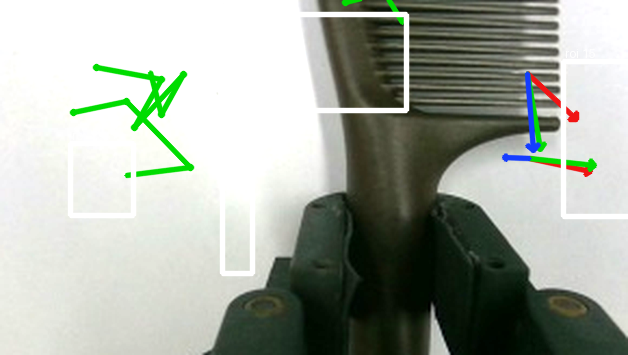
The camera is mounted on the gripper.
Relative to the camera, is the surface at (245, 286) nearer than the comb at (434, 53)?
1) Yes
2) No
2
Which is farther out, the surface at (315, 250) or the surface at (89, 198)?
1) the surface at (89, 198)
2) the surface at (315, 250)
1
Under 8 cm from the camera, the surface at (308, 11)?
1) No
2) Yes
1
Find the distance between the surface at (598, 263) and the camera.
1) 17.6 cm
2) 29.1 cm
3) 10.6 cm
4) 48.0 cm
3
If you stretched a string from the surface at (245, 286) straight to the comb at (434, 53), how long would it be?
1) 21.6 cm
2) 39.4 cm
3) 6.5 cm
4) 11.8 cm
3
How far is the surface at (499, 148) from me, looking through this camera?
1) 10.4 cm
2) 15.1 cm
1
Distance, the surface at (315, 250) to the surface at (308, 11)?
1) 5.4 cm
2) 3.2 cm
1
